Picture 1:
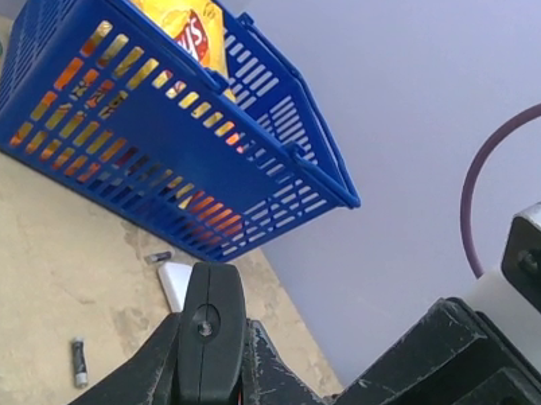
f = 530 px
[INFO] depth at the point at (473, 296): 0.22 m.
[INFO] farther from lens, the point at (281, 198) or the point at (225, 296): The point at (281, 198).
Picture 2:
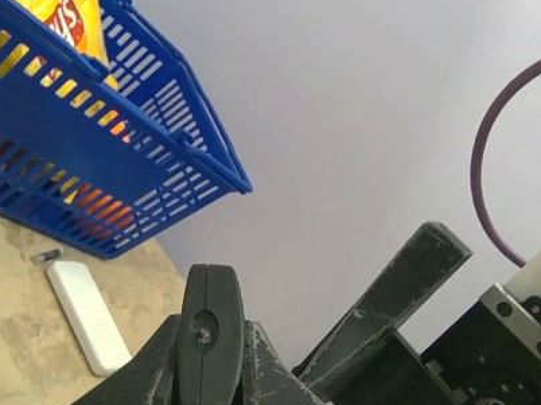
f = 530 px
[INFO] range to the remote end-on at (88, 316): 0.53 m.
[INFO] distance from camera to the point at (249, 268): 0.83 m.
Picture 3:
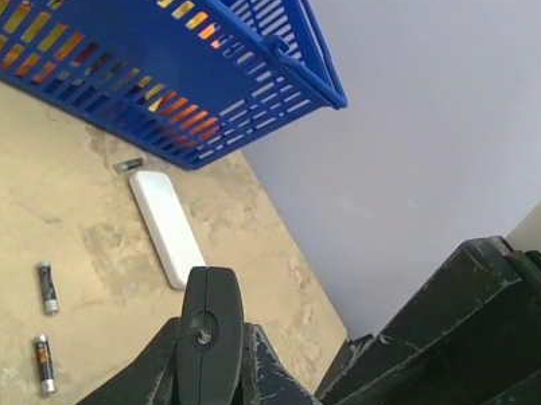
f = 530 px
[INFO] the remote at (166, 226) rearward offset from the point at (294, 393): 0.45 m.
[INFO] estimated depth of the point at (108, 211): 0.50 m.
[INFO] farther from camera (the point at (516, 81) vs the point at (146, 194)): The point at (516, 81).
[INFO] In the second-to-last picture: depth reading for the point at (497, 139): 0.74 m.
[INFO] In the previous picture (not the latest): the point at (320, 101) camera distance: 0.79 m.
